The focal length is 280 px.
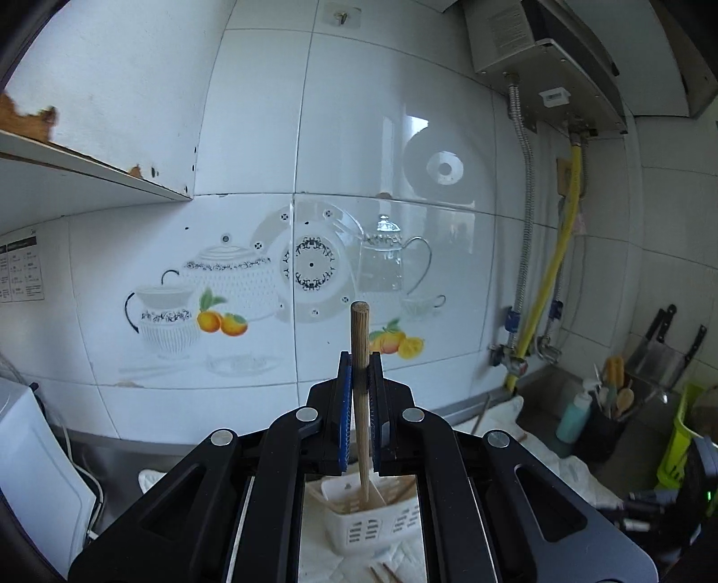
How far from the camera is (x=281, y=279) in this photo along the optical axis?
1.072 ft

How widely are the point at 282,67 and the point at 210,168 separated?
162 millimetres

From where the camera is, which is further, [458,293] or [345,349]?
[458,293]

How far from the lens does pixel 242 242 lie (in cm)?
30.0

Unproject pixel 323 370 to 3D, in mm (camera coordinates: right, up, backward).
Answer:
(-53, -113, -375)

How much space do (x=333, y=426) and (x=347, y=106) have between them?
362mm

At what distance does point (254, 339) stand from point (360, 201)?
222 millimetres

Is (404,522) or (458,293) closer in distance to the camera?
(404,522)

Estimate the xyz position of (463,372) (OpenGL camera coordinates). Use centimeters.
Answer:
(19.0, -15.4, -47.9)

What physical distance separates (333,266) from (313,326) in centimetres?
8.2

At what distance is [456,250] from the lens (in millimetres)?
409

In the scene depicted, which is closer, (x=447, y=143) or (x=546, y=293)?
(x=447, y=143)

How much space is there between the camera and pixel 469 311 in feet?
1.470

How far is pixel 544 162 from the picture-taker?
452mm

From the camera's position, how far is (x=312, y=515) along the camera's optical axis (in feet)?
1.074

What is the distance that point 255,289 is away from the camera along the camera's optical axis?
1.044ft

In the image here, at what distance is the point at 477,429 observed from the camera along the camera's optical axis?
48.3cm

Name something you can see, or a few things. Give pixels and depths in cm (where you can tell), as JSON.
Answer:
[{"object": "white slotted utensil holder", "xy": [368, 525], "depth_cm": 24.5}, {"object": "wooden chopstick", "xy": [360, 341]}]
